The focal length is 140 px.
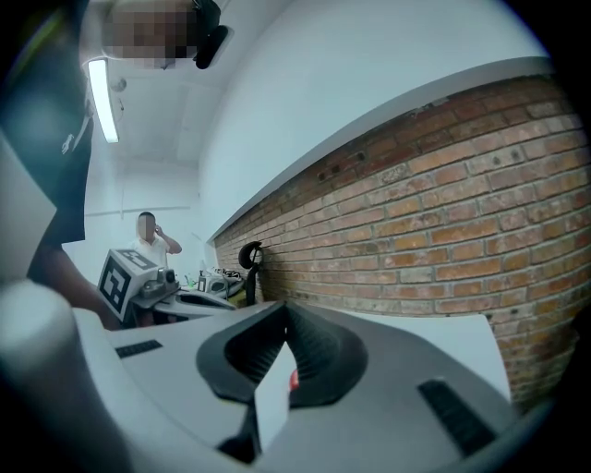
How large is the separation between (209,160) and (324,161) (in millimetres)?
1740

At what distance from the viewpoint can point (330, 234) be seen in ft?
1.97

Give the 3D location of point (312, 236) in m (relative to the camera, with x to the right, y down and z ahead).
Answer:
(0.083, 0.005, 0.672)

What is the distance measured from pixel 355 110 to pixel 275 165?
40.0 cm

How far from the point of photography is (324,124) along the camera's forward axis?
405 mm

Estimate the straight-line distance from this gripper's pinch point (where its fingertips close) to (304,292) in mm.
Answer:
688

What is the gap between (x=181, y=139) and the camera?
5.179ft

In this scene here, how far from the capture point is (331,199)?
0.58m

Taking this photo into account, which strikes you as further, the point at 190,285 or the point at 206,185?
the point at 206,185

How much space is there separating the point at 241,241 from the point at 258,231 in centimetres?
35.1

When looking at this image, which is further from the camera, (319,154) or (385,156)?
(319,154)

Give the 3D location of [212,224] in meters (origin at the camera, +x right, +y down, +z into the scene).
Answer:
(-0.988, -0.130, 1.530)

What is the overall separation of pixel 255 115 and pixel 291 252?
88.5 cm

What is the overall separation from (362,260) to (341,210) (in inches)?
8.49

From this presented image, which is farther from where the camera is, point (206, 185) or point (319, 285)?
point (206, 185)

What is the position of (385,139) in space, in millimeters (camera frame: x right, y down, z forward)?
(317, -338, 385)

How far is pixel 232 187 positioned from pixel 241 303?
95.9 cm

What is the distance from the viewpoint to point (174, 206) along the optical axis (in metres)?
1.85

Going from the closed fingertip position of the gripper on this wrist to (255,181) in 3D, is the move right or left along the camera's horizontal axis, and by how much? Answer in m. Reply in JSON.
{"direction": "left", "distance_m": 0.221}

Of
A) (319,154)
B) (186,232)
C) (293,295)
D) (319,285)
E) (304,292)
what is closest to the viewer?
(319,154)

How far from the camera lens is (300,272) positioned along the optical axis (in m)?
0.75

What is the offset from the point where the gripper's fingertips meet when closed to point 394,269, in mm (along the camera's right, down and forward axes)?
(349, 66, 310)

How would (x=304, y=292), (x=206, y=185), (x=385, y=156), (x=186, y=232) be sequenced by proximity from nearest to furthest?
(x=385, y=156) → (x=304, y=292) → (x=206, y=185) → (x=186, y=232)

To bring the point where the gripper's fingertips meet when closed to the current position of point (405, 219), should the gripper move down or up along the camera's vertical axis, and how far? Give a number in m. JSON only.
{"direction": "up", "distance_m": 0.103}

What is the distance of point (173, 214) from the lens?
1824 millimetres

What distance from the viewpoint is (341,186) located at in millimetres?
539

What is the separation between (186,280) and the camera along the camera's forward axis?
68.67 inches
